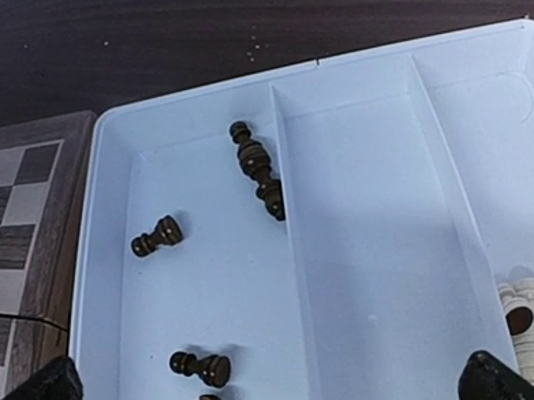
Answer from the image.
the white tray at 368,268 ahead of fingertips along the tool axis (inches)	4
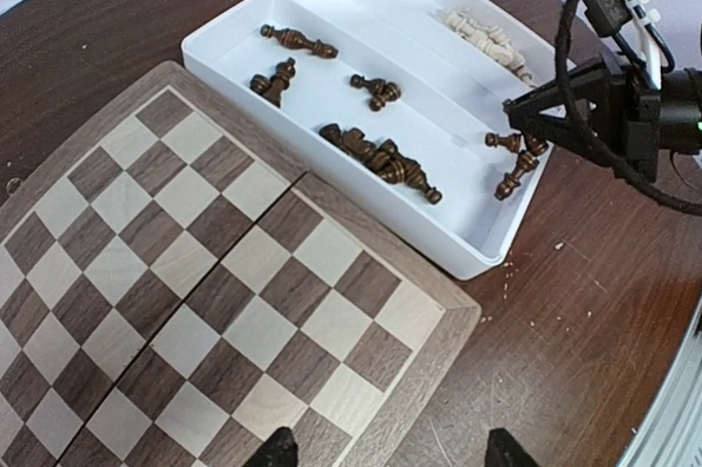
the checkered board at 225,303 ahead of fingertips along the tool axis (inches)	4
